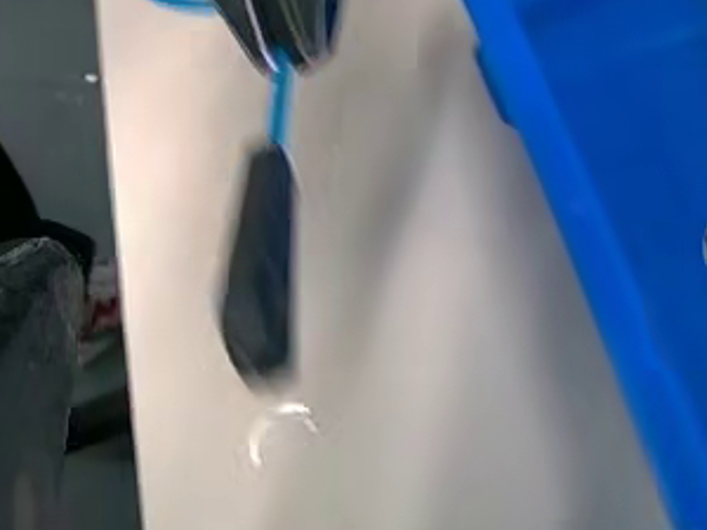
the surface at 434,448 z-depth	25.4 cm
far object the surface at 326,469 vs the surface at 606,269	the surface at 326,469
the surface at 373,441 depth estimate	26.1 cm
